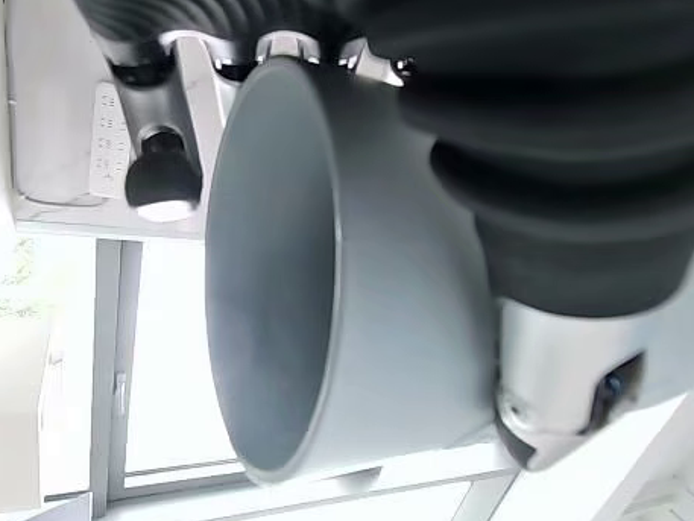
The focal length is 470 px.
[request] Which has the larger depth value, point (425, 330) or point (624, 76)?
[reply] point (425, 330)
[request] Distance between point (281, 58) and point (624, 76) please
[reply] approx. 68 mm
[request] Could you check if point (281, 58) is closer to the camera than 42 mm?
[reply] no
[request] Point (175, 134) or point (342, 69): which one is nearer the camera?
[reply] point (342, 69)
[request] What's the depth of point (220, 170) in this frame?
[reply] approx. 139 mm
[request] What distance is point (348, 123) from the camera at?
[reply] approx. 88 mm
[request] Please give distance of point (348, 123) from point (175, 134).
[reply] approx. 62 mm
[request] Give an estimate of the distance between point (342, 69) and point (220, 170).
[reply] approx. 54 mm
